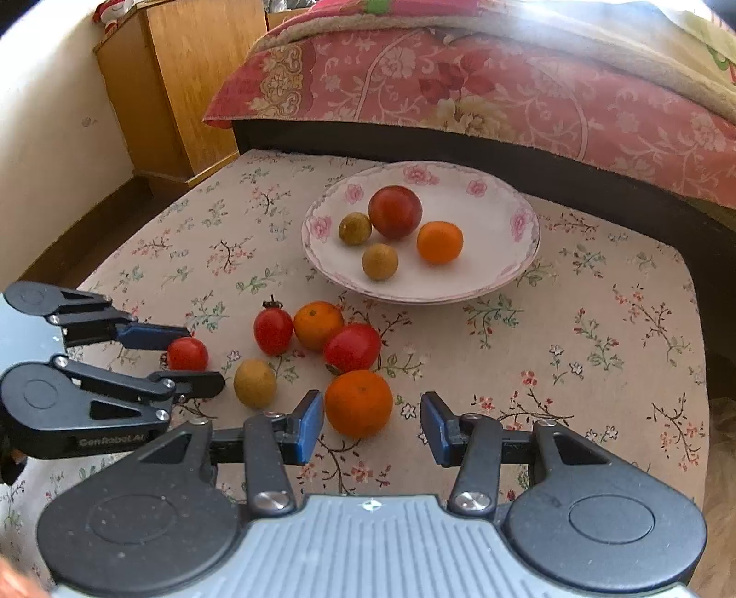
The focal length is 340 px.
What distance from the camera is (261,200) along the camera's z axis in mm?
347

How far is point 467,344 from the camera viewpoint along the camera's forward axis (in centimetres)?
20.8

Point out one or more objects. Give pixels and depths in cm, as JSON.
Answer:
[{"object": "wooden cabinet", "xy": [184, 83], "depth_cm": 57.6}, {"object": "pink floral cover", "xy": [506, 101], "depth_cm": 25.8}]

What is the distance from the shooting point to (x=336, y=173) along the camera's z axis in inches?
14.49

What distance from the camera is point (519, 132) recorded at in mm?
267

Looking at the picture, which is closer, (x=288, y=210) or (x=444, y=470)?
(x=444, y=470)

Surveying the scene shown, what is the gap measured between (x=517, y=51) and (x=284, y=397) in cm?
35.3

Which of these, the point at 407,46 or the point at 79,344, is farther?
the point at 407,46

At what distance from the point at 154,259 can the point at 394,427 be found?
29.3 centimetres

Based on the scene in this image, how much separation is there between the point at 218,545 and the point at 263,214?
13.01 inches

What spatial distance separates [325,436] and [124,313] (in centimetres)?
15.0

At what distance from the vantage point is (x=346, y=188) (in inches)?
11.40

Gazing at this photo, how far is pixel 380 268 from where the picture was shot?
0.750 ft

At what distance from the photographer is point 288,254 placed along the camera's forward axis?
0.283m

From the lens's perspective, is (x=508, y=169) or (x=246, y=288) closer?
(x=246, y=288)

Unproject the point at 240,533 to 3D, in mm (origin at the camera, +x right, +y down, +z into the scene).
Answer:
(-22, 36, 47)

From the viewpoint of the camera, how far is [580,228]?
0.267 metres

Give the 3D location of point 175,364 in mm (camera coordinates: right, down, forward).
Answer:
(-126, 29, 194)
